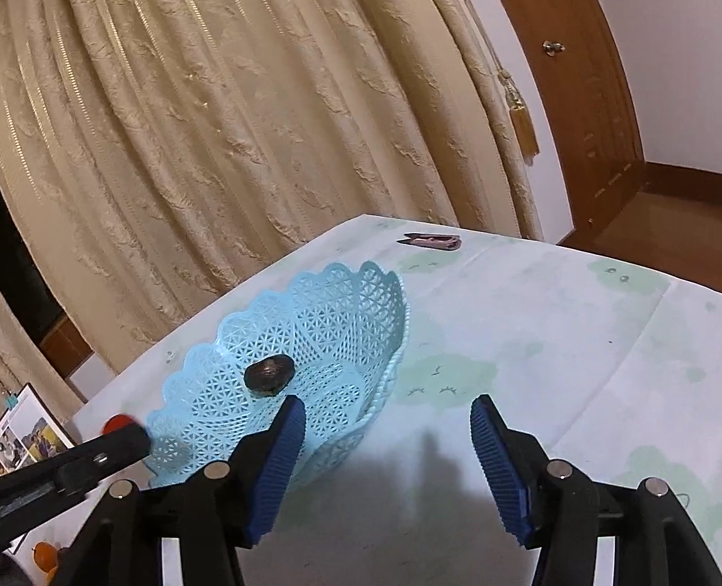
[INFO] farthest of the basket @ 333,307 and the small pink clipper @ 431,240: the small pink clipper
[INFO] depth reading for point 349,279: 0.278 m
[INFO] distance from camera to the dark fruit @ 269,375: 0.254 m
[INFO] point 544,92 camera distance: 1.074 m
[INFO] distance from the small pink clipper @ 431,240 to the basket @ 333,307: 0.152 m
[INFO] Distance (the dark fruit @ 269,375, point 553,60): 1.584 m
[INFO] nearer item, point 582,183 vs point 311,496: point 311,496
